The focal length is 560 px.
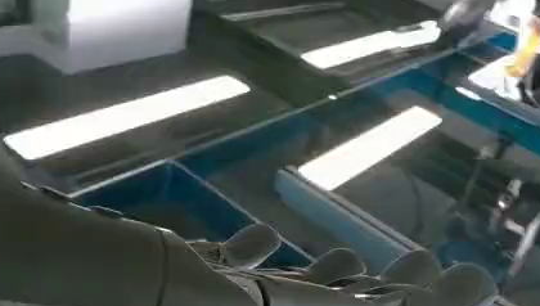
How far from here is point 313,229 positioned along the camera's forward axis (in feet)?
9.17

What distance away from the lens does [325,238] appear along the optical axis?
9.074ft

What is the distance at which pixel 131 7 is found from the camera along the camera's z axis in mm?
3703

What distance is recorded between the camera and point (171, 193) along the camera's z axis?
109.58 inches

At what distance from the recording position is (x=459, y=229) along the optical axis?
2.13 metres
